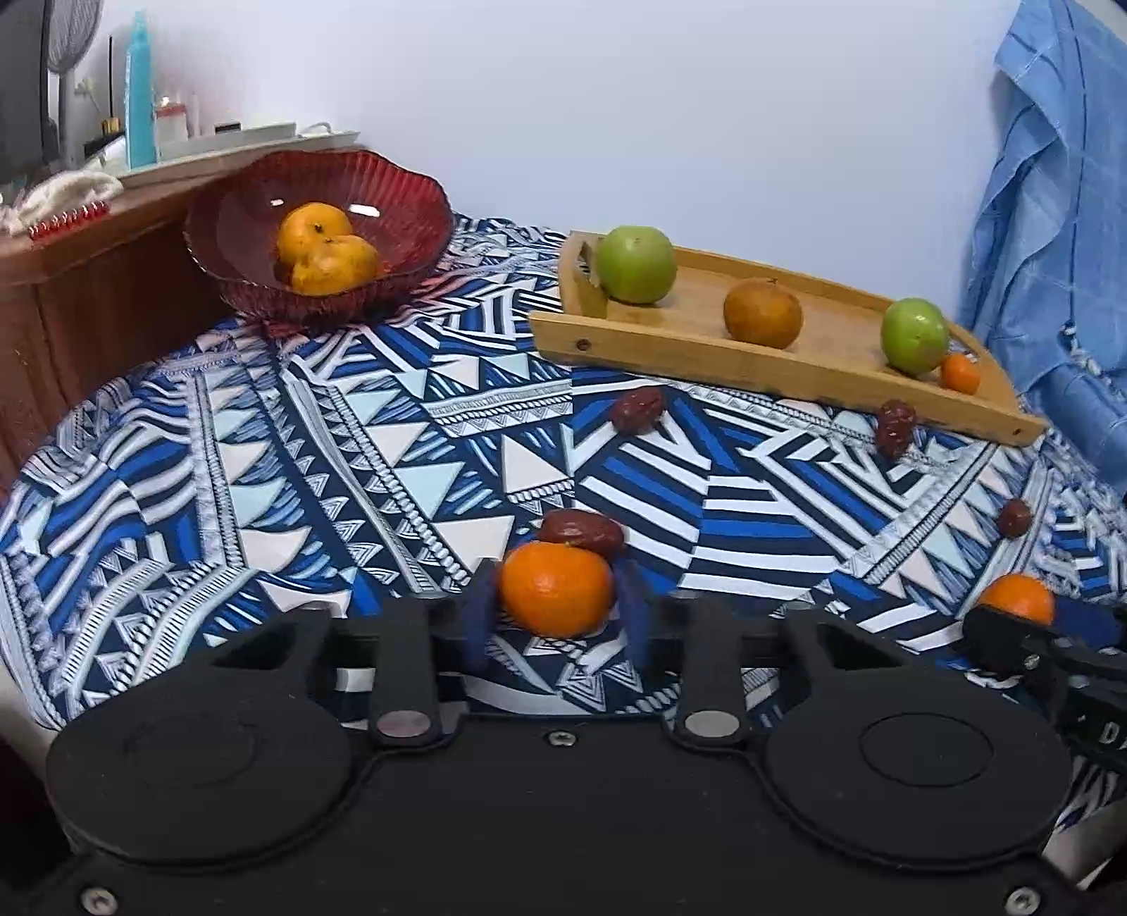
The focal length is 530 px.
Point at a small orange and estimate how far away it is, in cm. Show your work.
Location: (557, 590)
Endpoints: (549, 636), (562, 544)
Apparent size = √((562 − 549)² + (636 − 544)²) = 93 px
Actual size ≈ 2.5 cm
Distance = focal length × actual size / apparent size = 530 × 2.5 / 93 = 14.2 cm
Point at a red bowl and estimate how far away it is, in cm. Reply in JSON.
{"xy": [237, 214], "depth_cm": 33.4}
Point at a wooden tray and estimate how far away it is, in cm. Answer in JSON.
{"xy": [678, 338], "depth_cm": 27.4}
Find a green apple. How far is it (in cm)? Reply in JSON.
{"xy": [913, 329], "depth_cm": 30.6}
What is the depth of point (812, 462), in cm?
24.1
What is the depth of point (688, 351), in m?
0.278
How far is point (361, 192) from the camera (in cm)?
41.2
